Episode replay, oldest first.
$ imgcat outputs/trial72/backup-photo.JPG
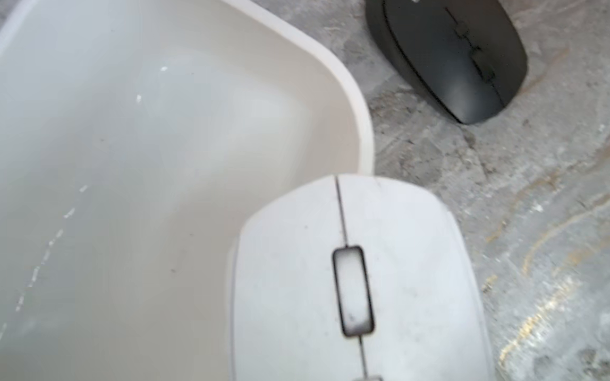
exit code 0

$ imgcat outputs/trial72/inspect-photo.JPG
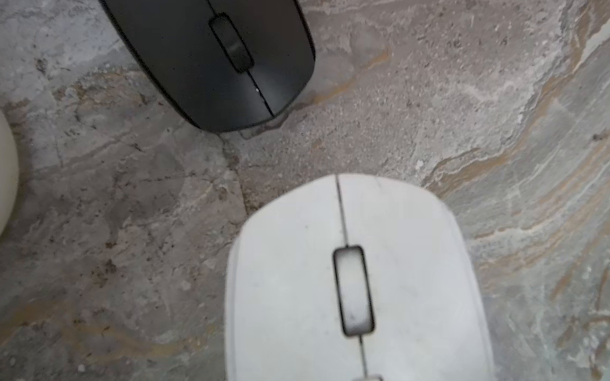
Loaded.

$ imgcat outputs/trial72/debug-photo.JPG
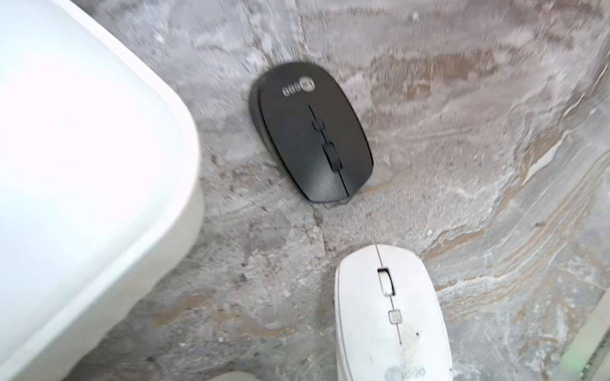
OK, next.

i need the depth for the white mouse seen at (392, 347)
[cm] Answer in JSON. {"answer_cm": 17.0}
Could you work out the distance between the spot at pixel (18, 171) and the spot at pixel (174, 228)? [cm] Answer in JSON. {"answer_cm": 12.6}
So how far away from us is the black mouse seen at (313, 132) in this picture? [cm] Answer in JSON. {"answer_cm": 21.5}
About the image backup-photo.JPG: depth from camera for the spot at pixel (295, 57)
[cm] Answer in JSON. {"answer_cm": 15.7}
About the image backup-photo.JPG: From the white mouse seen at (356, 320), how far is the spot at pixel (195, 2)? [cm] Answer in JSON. {"answer_cm": 16.1}
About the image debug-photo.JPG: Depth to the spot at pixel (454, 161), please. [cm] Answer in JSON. {"answer_cm": 24.2}
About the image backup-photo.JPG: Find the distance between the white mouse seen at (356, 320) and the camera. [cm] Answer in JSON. {"answer_cm": 6.9}
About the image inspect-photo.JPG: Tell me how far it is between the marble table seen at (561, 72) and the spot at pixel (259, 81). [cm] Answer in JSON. {"answer_cm": 13.0}
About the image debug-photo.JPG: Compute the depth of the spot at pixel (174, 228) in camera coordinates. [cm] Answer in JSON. {"answer_cm": 15.8}
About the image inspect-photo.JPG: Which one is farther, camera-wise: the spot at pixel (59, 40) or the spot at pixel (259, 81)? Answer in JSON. {"answer": "spot at pixel (59, 40)"}
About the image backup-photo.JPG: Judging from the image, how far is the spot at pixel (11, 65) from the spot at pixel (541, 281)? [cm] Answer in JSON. {"answer_cm": 25.9}
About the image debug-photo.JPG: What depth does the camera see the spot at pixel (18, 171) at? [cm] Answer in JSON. {"answer_cm": 23.0}
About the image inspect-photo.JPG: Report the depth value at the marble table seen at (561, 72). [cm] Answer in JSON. {"answer_cm": 14.2}
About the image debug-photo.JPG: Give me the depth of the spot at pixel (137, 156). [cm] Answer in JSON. {"answer_cm": 23.5}
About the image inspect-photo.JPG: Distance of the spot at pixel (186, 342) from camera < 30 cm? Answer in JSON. {"answer": true}
